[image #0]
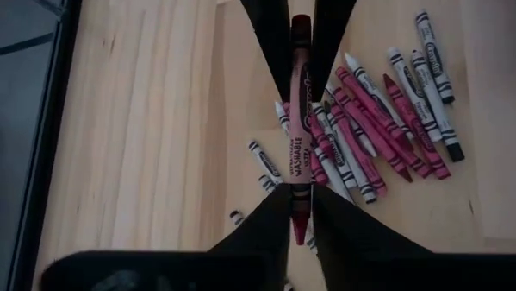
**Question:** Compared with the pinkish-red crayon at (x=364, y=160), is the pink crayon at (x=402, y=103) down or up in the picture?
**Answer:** up

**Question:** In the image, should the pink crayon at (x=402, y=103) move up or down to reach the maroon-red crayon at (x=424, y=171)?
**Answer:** down

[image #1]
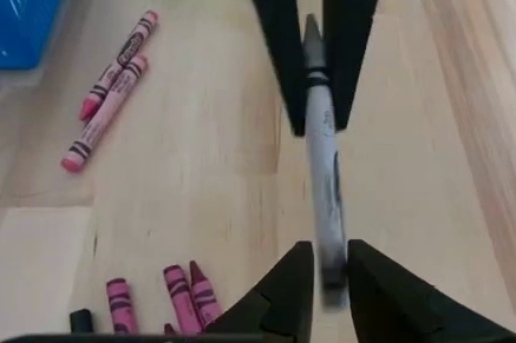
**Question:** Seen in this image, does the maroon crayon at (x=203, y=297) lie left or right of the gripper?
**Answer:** left

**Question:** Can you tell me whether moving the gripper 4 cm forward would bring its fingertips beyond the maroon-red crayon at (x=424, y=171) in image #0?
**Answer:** no

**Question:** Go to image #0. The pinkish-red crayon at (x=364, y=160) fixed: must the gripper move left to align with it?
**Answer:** no

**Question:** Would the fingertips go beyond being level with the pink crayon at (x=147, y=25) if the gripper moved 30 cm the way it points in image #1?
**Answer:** yes

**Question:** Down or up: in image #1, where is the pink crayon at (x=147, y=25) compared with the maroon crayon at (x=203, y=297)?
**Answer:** up

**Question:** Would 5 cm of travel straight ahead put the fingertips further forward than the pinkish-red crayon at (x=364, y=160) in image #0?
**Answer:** no

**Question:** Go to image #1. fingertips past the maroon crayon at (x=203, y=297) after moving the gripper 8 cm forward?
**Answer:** yes

